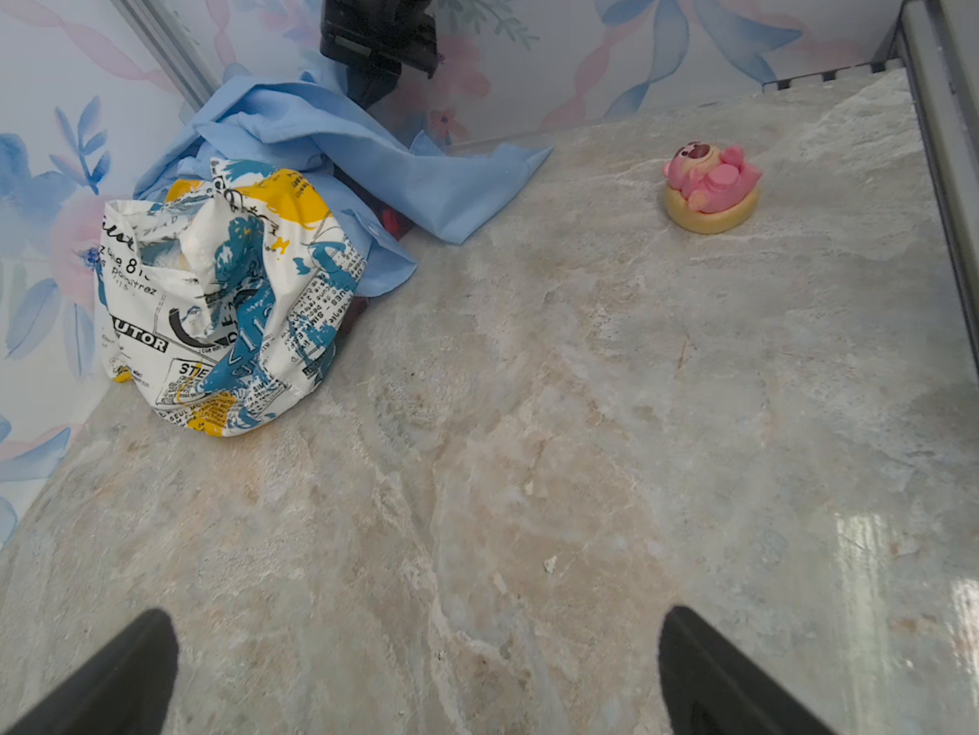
depth at the light blue cloth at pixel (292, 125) ... 42.7 cm
the light blue cloth offset left or right of the fingertips ... Left by 10.4 cm
the light blue cloth vertical alignment error from the gripper axis, hand camera ... Up by 5.2 cm
